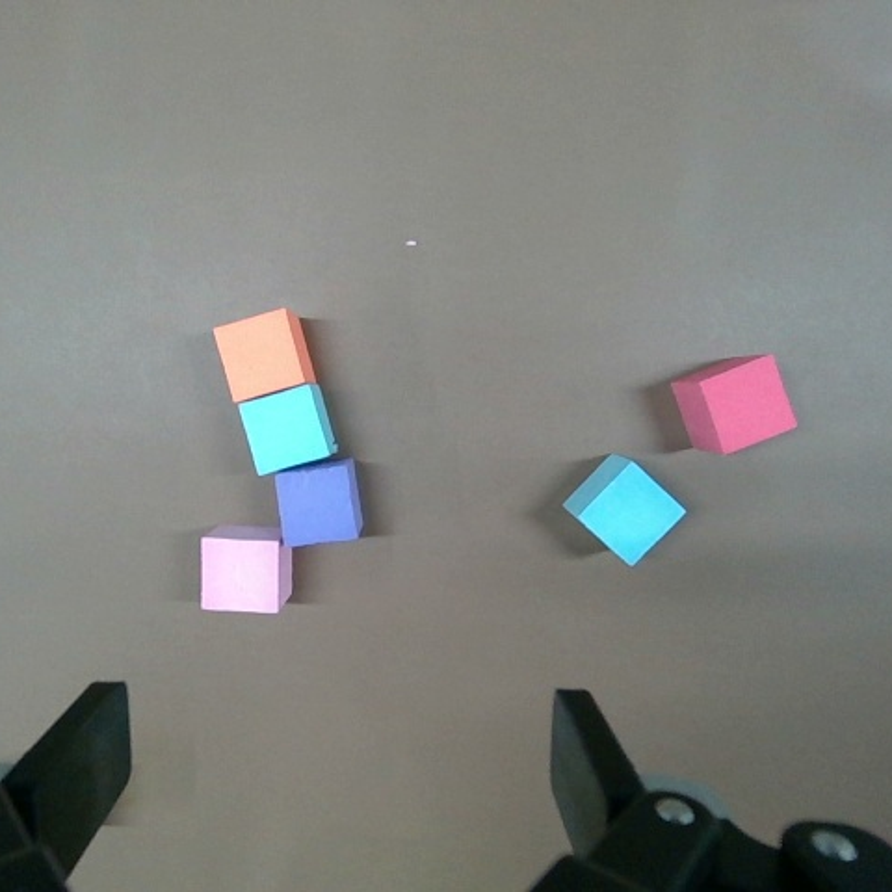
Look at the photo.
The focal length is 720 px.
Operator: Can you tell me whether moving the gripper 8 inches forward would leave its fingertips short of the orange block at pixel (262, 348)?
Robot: Yes.
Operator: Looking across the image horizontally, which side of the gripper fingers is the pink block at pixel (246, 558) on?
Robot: Left.
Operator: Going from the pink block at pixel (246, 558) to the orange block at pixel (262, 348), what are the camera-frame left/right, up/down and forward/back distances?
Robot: 0.7 inches to the right, then 6.5 inches up, then 0.7 inches back.
